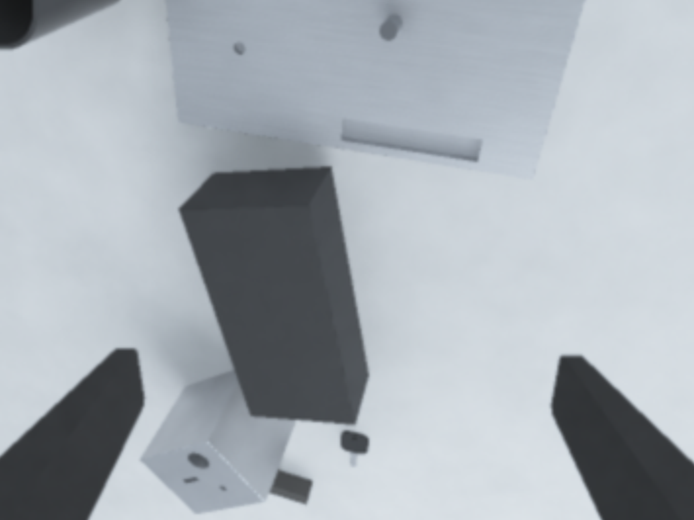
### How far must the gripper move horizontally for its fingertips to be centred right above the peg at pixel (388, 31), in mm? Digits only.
48

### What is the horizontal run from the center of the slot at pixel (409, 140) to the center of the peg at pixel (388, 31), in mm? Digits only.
61

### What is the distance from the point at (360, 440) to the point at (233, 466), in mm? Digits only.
115

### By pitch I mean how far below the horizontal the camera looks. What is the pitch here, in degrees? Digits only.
54

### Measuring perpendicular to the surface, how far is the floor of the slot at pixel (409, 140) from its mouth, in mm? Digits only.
5

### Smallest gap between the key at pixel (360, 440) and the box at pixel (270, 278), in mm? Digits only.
67

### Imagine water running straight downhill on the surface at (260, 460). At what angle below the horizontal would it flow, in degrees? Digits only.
90

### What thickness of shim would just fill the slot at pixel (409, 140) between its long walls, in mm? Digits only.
13

